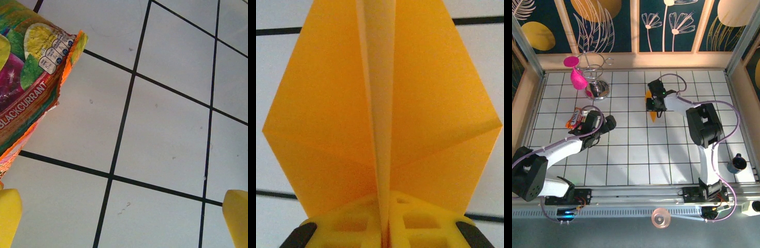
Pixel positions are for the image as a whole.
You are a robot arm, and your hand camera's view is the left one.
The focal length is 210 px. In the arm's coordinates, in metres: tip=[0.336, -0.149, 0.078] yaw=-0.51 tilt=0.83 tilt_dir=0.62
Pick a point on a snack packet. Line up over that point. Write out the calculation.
Snack packet: pixel (0, 87)
Where the gripper would land: (82, 192)
Error right in the picture ≈ -0.061 m
Error up in the picture ≈ 0.063 m
Picture right, in the arm's axes = (cos(yaw), sin(yaw)) = (cos(-0.51), sin(-0.51)) = (0.873, -0.488)
Picture up, in the arm's axes = (-sin(yaw), cos(yaw)) = (0.488, 0.873)
Move = error right × picture right + error up × picture up = -0.061 × (0.873, -0.488) + 0.063 × (0.488, 0.873) = (-0.023, 0.085) m
New position = tip + move = (0.336, -0.149) + (-0.023, 0.085) = (0.313, -0.064) m
Distance to move = √((-0.023)² + 0.085²) = 0.088 m
Lined up before moving (within 0.02 m)? 0.088 ≥ 0.02, so no
